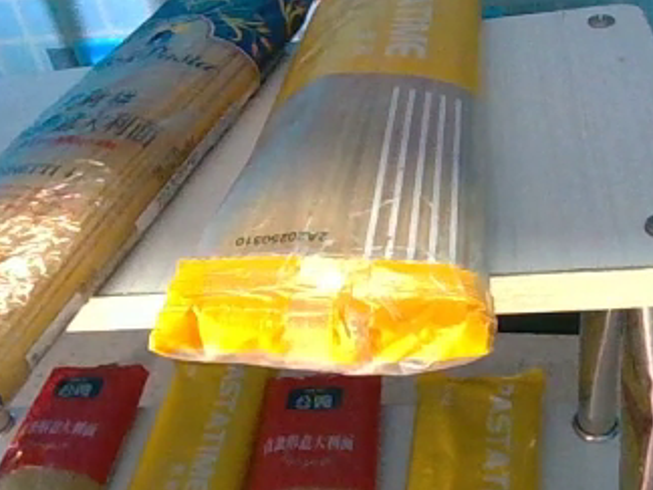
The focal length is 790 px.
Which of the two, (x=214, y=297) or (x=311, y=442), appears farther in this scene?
(x=311, y=442)

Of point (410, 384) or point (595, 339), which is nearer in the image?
point (595, 339)

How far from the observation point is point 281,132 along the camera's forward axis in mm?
281

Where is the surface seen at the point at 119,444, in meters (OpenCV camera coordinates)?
(-0.151, 0.146, 0.579)

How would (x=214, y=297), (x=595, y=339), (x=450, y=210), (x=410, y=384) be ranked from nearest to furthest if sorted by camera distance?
(x=214, y=297)
(x=450, y=210)
(x=595, y=339)
(x=410, y=384)

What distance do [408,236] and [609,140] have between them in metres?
0.108

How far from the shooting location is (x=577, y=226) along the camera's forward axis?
244 millimetres

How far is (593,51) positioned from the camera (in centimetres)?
33.8

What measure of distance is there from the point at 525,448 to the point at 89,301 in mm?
325

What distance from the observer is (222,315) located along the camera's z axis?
0.205 metres

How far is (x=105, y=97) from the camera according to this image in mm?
321

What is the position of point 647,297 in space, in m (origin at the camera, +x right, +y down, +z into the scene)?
(0.094, 0.015, 0.228)

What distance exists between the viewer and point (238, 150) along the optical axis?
1.075 ft

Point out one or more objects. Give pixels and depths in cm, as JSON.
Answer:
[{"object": "yellow pack", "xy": [371, 166], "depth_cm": 24.5}]

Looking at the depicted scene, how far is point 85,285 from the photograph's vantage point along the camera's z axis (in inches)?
10.35

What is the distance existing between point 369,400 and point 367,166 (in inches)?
13.12

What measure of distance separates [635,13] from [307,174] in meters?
0.207

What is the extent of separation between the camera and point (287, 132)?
27.7 centimetres
